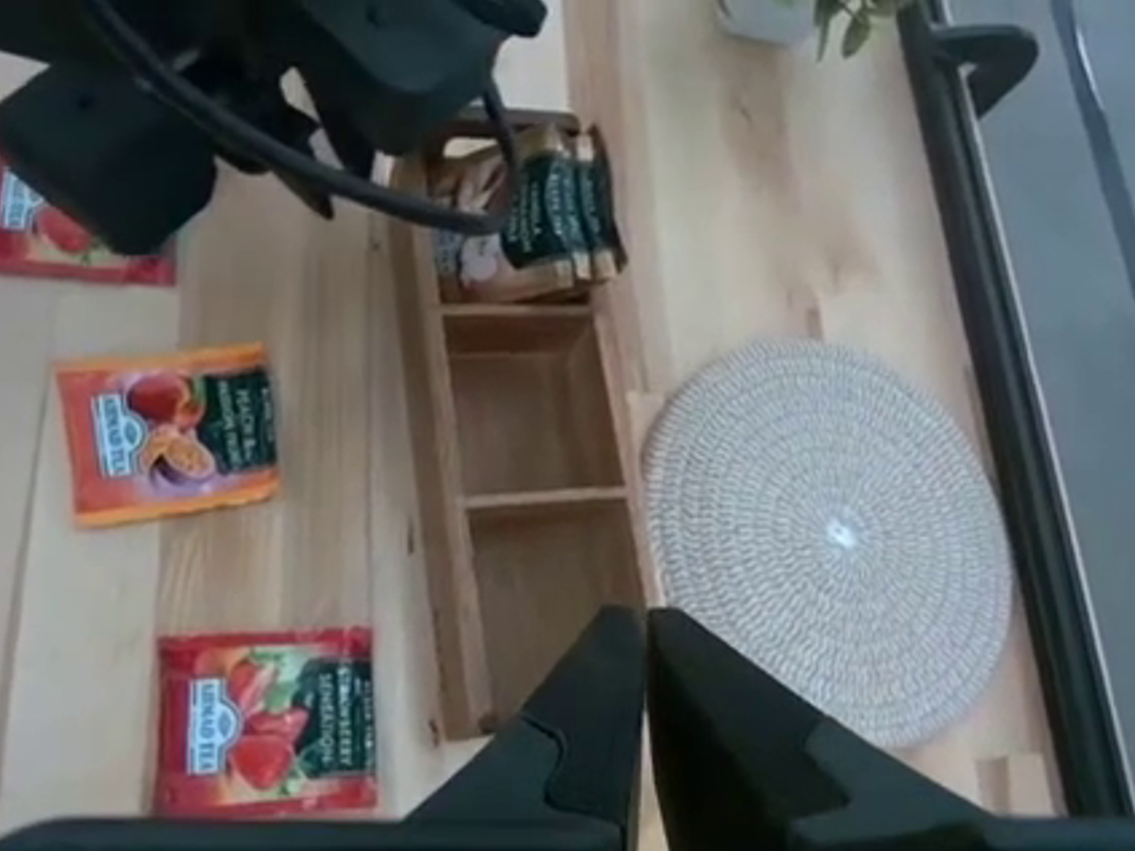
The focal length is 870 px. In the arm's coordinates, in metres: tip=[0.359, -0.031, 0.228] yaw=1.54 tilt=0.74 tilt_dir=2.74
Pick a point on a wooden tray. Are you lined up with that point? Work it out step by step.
Wooden tray: pixel (454, 508)
Where the gripper would land if lowered vertically: (386, 730)
Gap right in the image ≈ 0.014 m
Gap up in the image ≈ 0.075 m
Image right, in the arm's axes = (cos(yaw), sin(yaw)) = (cos(1.54), sin(1.54)) = (0.031, 1.000)
Image up, in the arm's axes = (-sin(yaw), cos(yaw)) = (-1.000, 0.031)
Move = gap right * image right + gap up * image up = 0.014 * (0.031, 1.000) + 0.075 * (-1.000, 0.031) = (-0.075, 0.016) m
Goal = tip + move = (0.359, -0.031) + (-0.075, 0.016) = (0.284, -0.015) m
Distance to move = sqrt((-0.075)^2 + 0.016^2) = 0.077 m
Lined up (within 0.02 m)? 0.077 >= 0.02, so no
